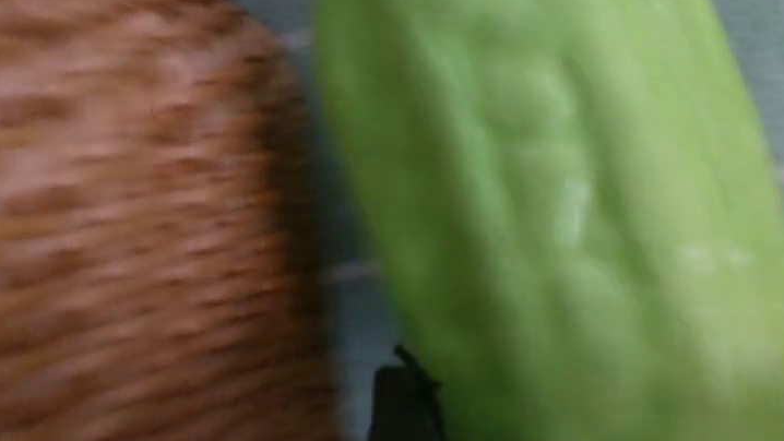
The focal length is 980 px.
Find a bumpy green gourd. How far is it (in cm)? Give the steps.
Position in the image: (555, 201)
Opposite edges: (389, 296), (774, 167)
Apparent size = √((774 - 389)² + (296 - 167)²) = 406 px
Real size ≈ 4.8 cm
Depth = focal length · real size / apparent size = 980 · 4.8 / 406 = 11.6 cm
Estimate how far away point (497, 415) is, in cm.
10.8
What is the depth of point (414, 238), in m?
0.11
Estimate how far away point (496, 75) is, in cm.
10.7
